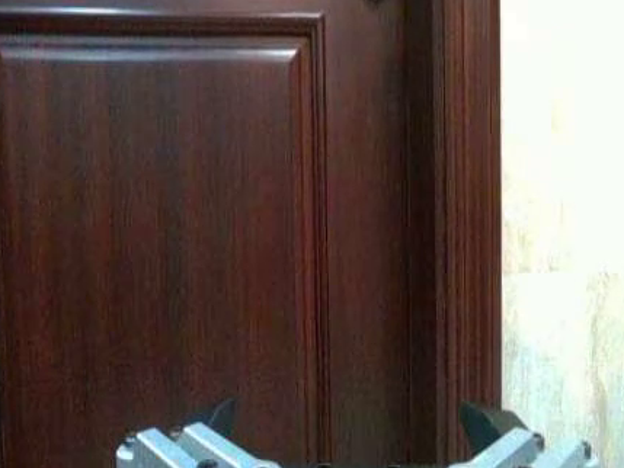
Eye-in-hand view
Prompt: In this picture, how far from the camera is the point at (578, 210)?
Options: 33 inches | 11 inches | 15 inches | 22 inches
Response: 22 inches

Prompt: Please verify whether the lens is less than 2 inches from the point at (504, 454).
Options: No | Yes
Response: No

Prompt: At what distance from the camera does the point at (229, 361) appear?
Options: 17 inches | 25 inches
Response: 25 inches

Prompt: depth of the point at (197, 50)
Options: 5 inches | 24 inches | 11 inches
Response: 24 inches

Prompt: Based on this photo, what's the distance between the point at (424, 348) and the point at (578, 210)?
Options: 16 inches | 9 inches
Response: 9 inches

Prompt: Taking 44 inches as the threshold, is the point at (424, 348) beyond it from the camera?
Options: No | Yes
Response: No

